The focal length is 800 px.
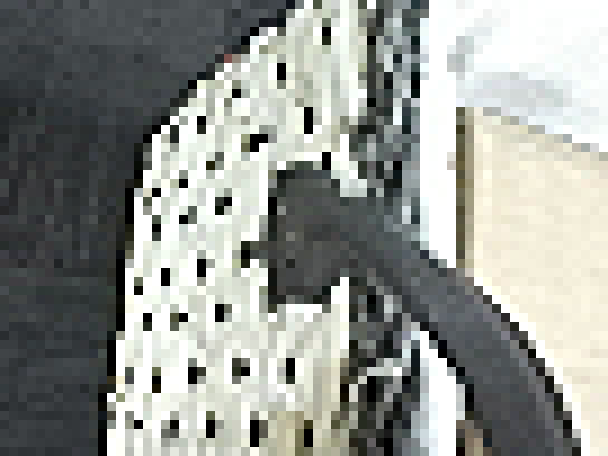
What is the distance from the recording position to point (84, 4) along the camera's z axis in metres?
0.767

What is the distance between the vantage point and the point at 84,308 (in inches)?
29.57

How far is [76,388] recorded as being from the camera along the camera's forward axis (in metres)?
0.744

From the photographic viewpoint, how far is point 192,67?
32.16 inches

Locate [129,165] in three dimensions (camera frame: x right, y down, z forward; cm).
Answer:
(-16.5, -6.0, 77.9)

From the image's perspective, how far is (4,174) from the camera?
724 mm

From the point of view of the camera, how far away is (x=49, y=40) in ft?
2.458

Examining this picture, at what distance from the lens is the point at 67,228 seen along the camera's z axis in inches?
29.46

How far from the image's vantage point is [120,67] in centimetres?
78.0

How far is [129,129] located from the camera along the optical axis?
2.566 ft
